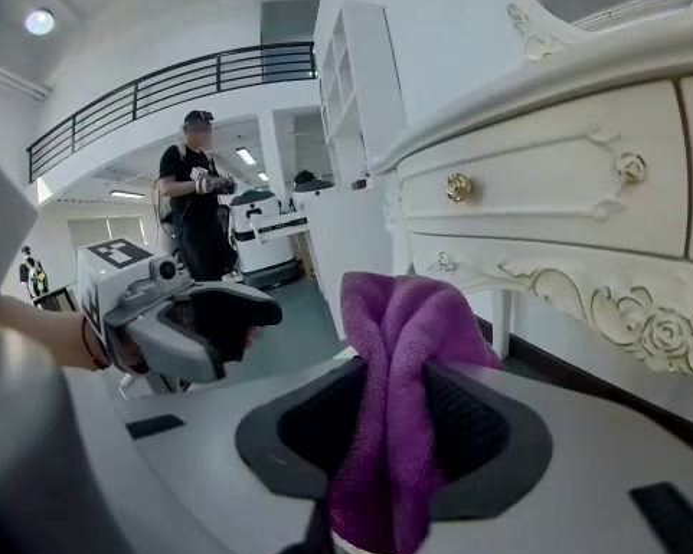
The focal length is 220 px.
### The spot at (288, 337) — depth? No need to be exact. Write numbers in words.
one hundred thirty-six centimetres

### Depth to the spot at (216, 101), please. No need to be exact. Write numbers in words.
two hundred fifty-five centimetres

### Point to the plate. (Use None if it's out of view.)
None

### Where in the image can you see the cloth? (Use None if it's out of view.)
(395, 415)

